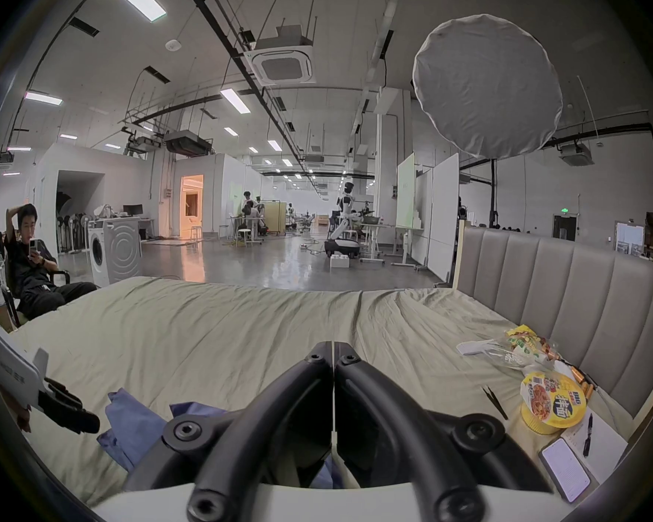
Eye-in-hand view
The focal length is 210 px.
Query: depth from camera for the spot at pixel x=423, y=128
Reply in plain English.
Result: I'd estimate 5.98 metres.
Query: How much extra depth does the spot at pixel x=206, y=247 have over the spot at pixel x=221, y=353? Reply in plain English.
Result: Looks like 4.57 metres.
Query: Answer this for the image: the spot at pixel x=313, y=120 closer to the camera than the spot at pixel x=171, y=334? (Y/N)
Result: N
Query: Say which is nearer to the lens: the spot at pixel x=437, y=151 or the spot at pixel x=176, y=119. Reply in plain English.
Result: Should be the spot at pixel x=176, y=119.
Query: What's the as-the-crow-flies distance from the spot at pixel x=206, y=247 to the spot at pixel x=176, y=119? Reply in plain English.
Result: Roughly 5.06 metres.
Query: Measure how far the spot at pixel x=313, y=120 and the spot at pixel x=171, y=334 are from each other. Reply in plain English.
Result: Just about 8.19 metres.
